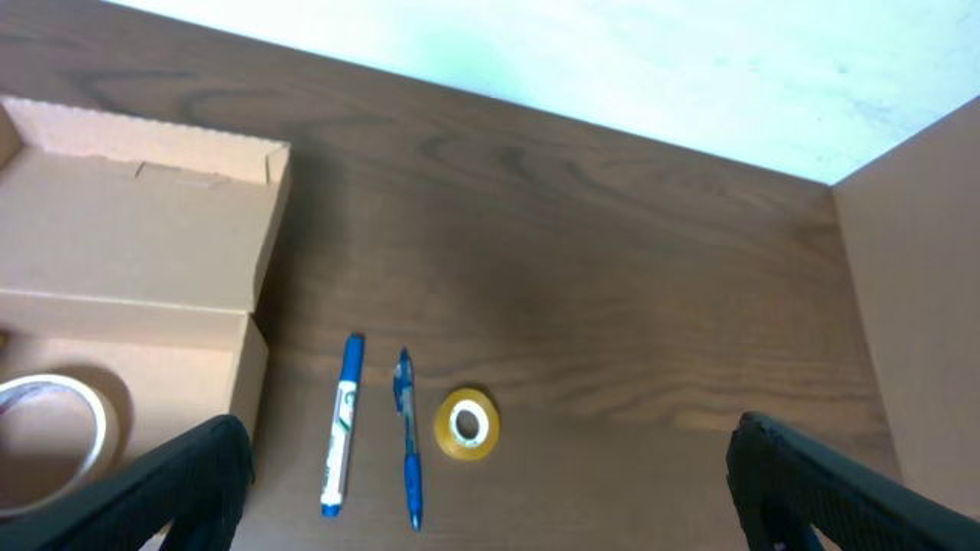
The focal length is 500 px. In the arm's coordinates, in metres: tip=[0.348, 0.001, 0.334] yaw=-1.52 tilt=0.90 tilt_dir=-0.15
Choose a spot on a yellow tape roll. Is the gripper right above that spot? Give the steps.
Yellow tape roll: pixel (464, 446)
Spot straight below the gripper: (381, 498)
Gap right in the picture ≈ 0.063 m
Gap up in the picture ≈ 0.041 m
Picture right, in the arm's axes = (cos(yaw), sin(yaw)) = (cos(-1.52), sin(-1.52)) = (0.051, -0.999)
Picture up, in the arm's axes = (-sin(yaw), cos(yaw)) = (0.999, 0.051)
Move = gap right × picture right + gap up × picture up = 0.063 × (0.051, -0.999) + 0.041 × (0.999, 0.051) = (0.044, -0.061) m
New position = tip + move = (0.348, 0.001) + (0.044, -0.061) = (0.392, -0.060) m
Length of the move = √(0.044² + (-0.061)²) = 0.075 m
Lined up (within 0.02 m)? 0.075 ≥ 0.02, so no
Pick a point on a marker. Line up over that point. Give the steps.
Marker: pixel (342, 429)
Spot straight below the gripper: (381, 498)
Gap right in the picture ≈ -0.037 m
Gap up in the picture ≈ 0.050 m
Picture right, in the arm's axes = (cos(yaw), sin(yaw)) = (cos(-1.52), sin(-1.52)) = (0.051, -0.999)
Picture up, in the arm's axes = (-sin(yaw), cos(yaw)) = (0.999, 0.051)
Move = gap right × picture right + gap up × picture up = -0.037 × (0.051, -0.999) + 0.050 × (0.999, 0.051) = (0.048, 0.040) m
New position = tip + move = (0.348, 0.001) + (0.048, 0.040) = (0.396, 0.041) m
Length of the move = √(0.048² + 0.040²) = 0.062 m
Lined up before moving (within 0.02 m)? 0.062 ≥ 0.02, so no
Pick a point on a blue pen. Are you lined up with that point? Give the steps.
Blue pen: pixel (403, 369)
Spot straight below the gripper: (381, 498)
Gap right in the picture ≈ 0.008 m
Gap up in the picture ≈ 0.104 m
Picture right, in the arm's axes = (cos(yaw), sin(yaw)) = (cos(-1.52), sin(-1.52)) = (0.051, -0.999)
Picture up, in the arm's axes = (-sin(yaw), cos(yaw)) = (0.999, 0.051)
Move = gap right × picture right + gap up × picture up = 0.008 × (0.051, -0.999) + 0.104 × (0.999, 0.051) = (0.104, -0.003) m
New position = tip + move = (0.348, 0.001) + (0.104, -0.003) = (0.452, -0.002) m
Length of the move = √(0.104² + (-0.003)²) = 0.104 m
Lined up (within 0.02 m)? 0.104 ≥ 0.02, so no
